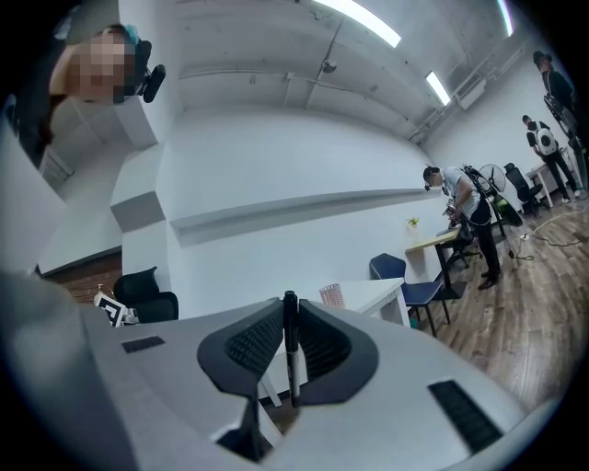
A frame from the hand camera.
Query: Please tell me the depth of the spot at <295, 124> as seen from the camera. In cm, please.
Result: about 153.3 centimeters
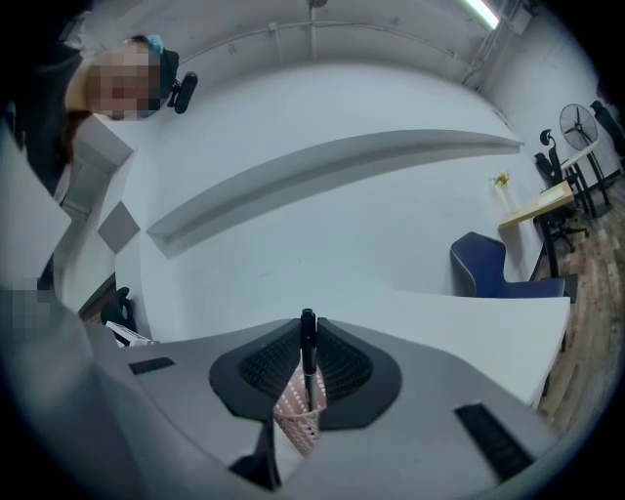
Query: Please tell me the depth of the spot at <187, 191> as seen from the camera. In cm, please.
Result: about 59.9 centimeters
